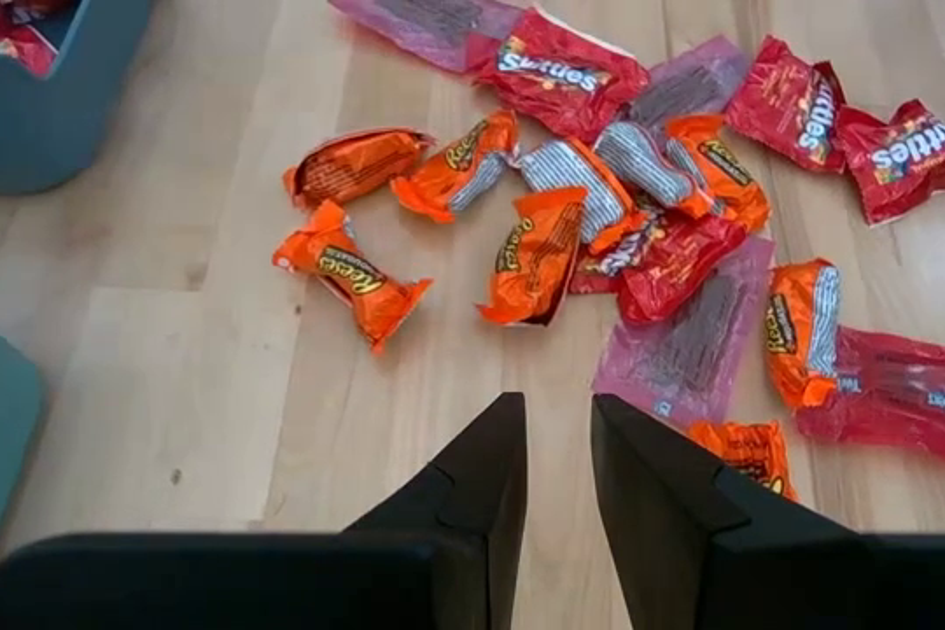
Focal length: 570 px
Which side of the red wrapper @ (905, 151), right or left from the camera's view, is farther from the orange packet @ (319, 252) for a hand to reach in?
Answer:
right
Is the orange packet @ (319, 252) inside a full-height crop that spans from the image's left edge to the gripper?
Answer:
yes
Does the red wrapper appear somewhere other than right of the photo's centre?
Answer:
no
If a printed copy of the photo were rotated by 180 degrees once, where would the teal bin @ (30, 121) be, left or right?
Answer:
right
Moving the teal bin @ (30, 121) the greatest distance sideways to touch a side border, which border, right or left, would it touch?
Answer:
right
